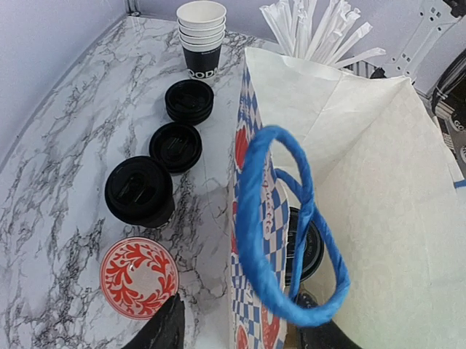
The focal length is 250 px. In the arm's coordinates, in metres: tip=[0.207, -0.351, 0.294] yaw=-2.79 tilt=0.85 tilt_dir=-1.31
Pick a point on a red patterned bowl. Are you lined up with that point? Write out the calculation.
Red patterned bowl: pixel (138, 269)
Going straight down, the gripper lands at: (223, 289)
Offset right in the image: about -0.129 m
Offset up in the image: about 0.025 m
Image right, in the arm's axes = (cos(yaw), sin(yaw)) = (cos(-2.79), sin(-2.79)) = (-0.939, -0.344)
Image up, in the arm's axes = (-sin(yaw), cos(yaw)) = (0.344, -0.939)
Move = offset right * image right + offset up * image up = -0.129 * (-0.939, -0.344) + 0.025 * (0.344, -0.939) = (0.130, 0.021) m
Target = tip + move = (0.207, -0.351) + (0.130, 0.021) = (0.337, -0.330) m
Distance to move = sqrt(0.130^2 + 0.021^2) = 0.132 m
Lined up (within 0.02 m)? 0.132 >= 0.02, so no
